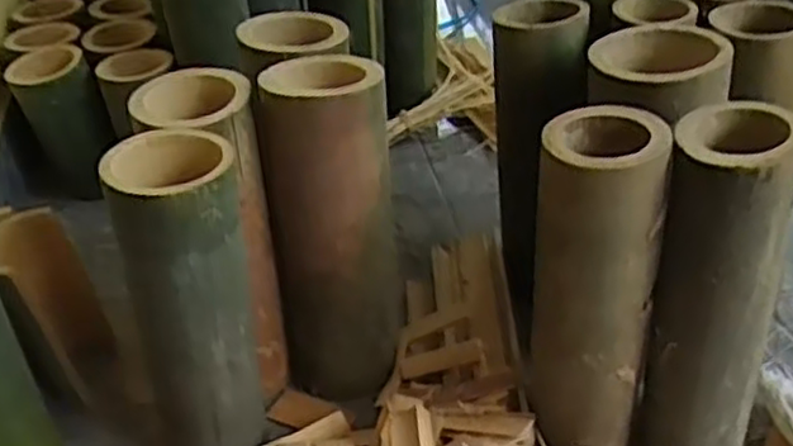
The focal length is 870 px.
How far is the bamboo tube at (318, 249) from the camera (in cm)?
71.0
